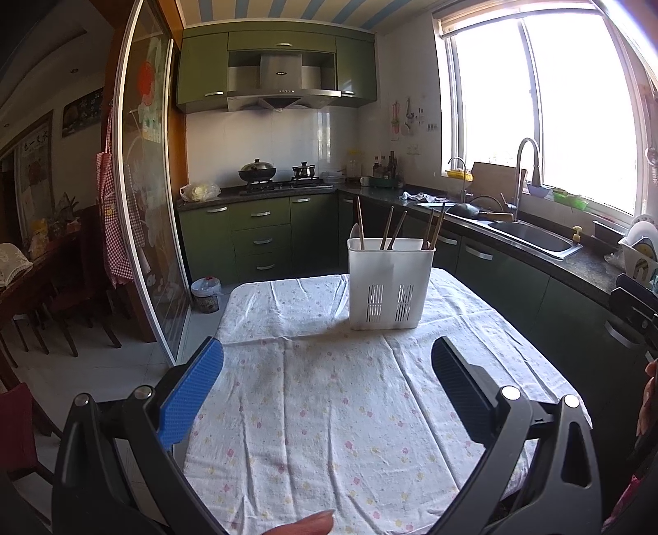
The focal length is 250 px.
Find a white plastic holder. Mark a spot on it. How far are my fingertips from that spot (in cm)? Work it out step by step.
Where the fingertips would meet: pixel (326, 335), depth ~ 13.1 cm
White plastic holder: pixel (391, 284), depth ~ 41.3 cm
Ahead = object depth - fingertip depth = 41.3 - 13.1 = 28.2 cm
Right of the fingertips ~ 10.8 cm
Down from the fingertips ~ -1.1 cm
Straight-line distance = sqrt(ahead**2 + right**2 + down**2) = sqrt(28.2**2 + 10.8**2 + (-1.1)**2) = 30.2 cm
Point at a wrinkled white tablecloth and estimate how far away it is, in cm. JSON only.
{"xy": [329, 411], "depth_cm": 29.6}
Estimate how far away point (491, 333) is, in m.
0.412
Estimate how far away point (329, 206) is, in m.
2.031
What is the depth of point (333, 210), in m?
2.059
